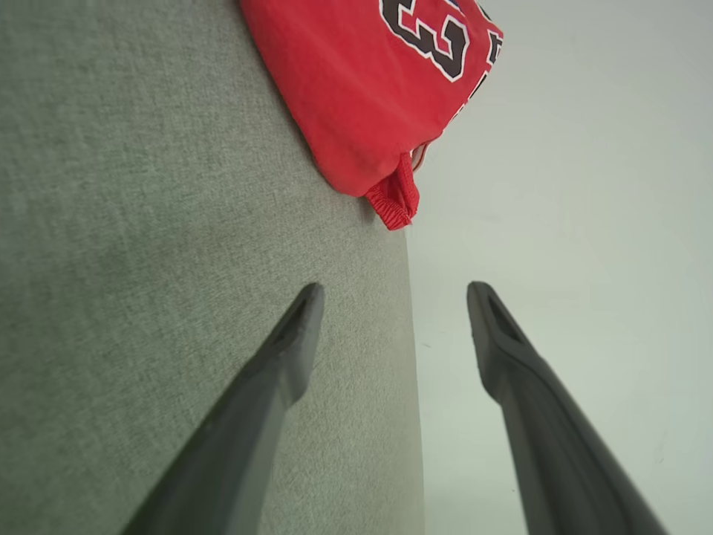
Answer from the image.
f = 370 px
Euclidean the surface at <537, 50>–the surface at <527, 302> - 40.1 cm
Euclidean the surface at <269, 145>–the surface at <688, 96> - 62.8 cm
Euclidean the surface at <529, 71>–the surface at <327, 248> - 48.7 cm
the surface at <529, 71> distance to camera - 50.2 cm
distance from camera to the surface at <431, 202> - 60.0 cm
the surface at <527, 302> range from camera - 62.2 cm
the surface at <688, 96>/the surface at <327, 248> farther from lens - The surface at <688, 96>
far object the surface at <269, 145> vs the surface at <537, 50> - The surface at <537, 50>
